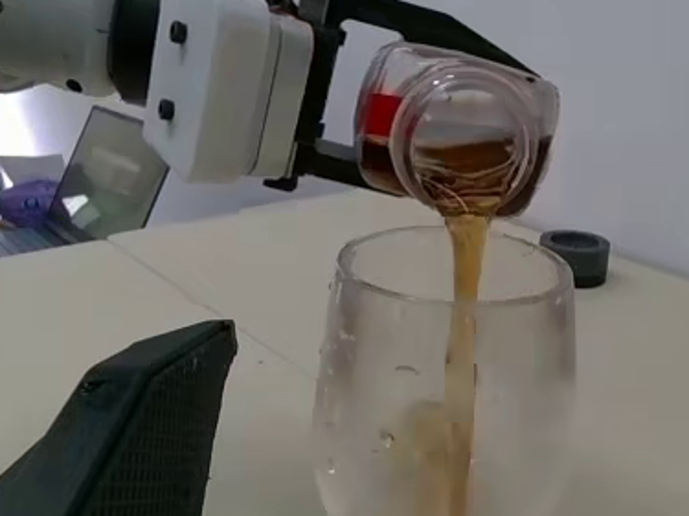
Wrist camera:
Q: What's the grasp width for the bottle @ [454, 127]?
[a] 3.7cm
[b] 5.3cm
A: [b] 5.3cm
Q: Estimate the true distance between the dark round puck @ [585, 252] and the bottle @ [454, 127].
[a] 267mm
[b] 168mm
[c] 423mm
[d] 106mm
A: [c] 423mm
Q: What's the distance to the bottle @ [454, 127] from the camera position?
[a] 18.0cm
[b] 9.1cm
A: [a] 18.0cm
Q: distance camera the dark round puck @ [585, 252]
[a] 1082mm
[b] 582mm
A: [b] 582mm
